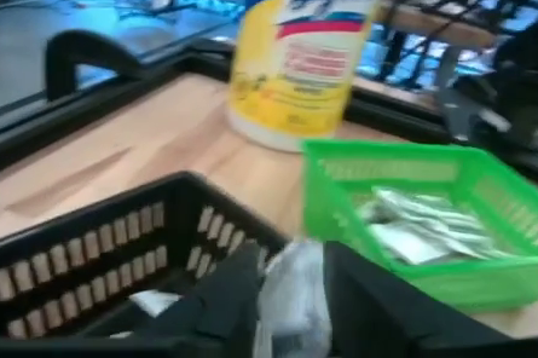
Prompt: How far are the tips of the gripper jaws from the black bin at 62,263 in centimetres? Round it.
Response: Approx. 10 cm

